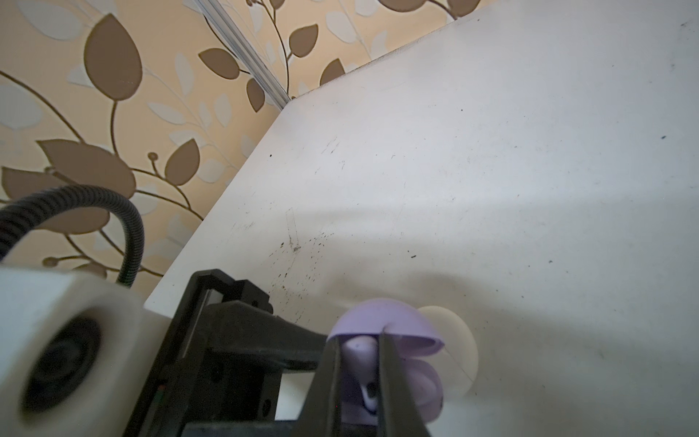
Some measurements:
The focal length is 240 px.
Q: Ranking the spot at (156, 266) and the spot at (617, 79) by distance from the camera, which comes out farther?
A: the spot at (156, 266)
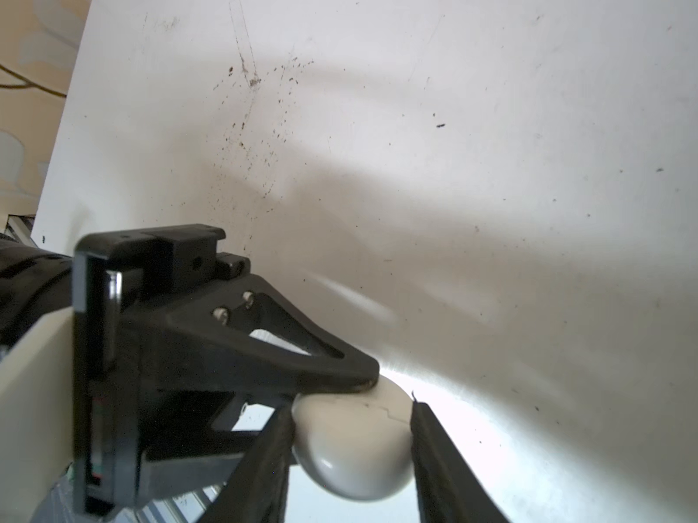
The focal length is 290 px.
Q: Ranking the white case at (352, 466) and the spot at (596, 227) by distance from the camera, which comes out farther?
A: the spot at (596, 227)
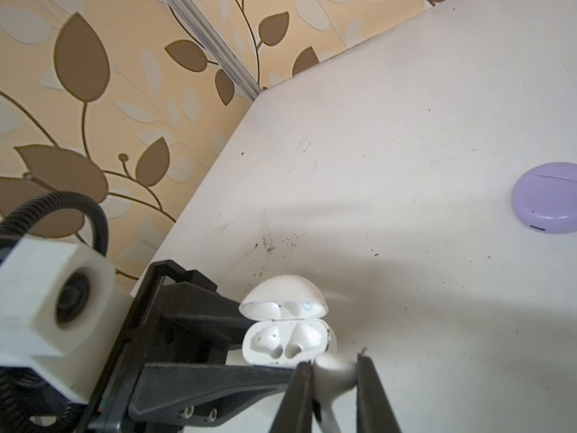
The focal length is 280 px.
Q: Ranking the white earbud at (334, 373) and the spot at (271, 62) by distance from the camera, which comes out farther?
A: the spot at (271, 62)
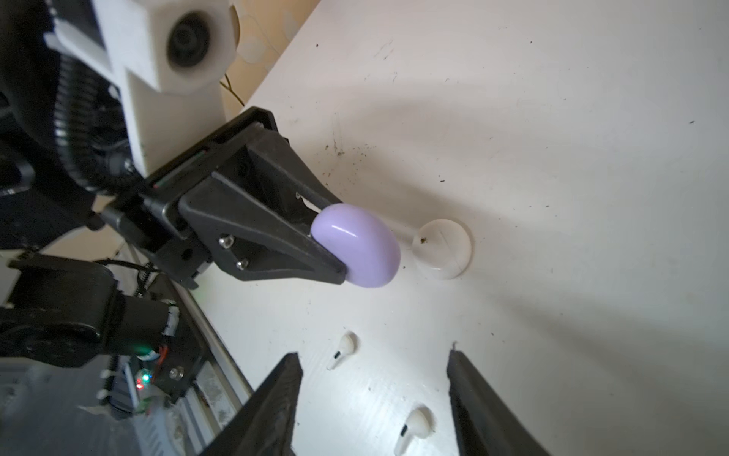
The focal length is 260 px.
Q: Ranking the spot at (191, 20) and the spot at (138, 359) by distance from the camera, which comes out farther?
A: the spot at (138, 359)
